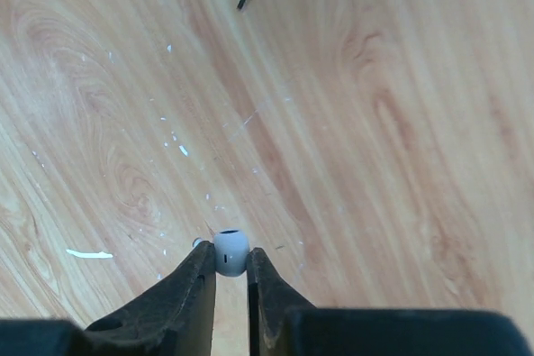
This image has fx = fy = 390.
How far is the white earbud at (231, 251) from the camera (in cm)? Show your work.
Actual size ≈ 1.8 cm
Opposite edges: (231, 229), (231, 276)
Size in the image = 276 − 229 = 47 px
Distance = focal length × actual size ÷ size in the image = 390 × 1.8 ÷ 47 = 14.9 cm
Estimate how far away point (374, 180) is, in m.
0.303
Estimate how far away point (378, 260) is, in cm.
32.0
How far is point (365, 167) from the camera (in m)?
0.299
